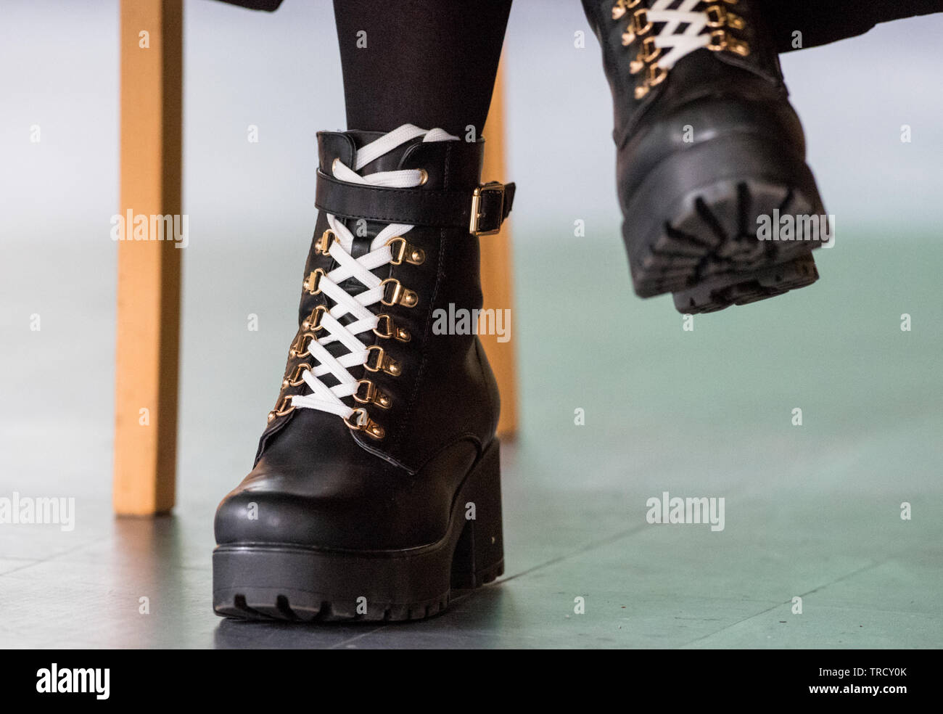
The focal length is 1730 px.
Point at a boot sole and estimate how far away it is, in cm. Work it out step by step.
Location: (368, 569)
Endpoints: (213, 606), (502, 535)
Size in pixels = √((502 − 213)² + (606 − 535)²) = 298 px
True size ≈ 14.1 cm
Depth = focal length × true size ÷ size in pixels = 1730 × 14.1 ÷ 298 = 81.9 cm
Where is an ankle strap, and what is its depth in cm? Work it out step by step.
Location: (418, 204)
Endpoints: (316, 198), (510, 211)
Size in pixels = √((510 − 316)² + (211 − 198)²) = 194 px
True size ≈ 9.8 cm
Depth = focal length × true size ÷ size in pixels = 1730 × 9.8 ÷ 194 = 87.4 cm
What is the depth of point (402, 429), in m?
0.865
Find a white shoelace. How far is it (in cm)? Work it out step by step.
Location: (357, 271)
Endpoints: (320, 409), (402, 126)
Size in pixels = √((402 − 320)² + (409 − 126)²) = 295 px
True size ≈ 14.8 cm
Depth = focal length × true size ÷ size in pixels = 1730 × 14.8 ÷ 295 = 86.8 cm
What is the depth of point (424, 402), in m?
0.879
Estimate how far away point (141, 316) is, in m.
1.138
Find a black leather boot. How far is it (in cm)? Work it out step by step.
Location: (376, 400)
Endpoints: (338, 619), (424, 132)
Size in pixels = √((424 − 338)² + (619 − 132)²) = 495 px
True size ≈ 24.8 cm
Depth = focal length × true size ÷ size in pixels = 1730 × 24.8 ÷ 495 = 86.7 cm
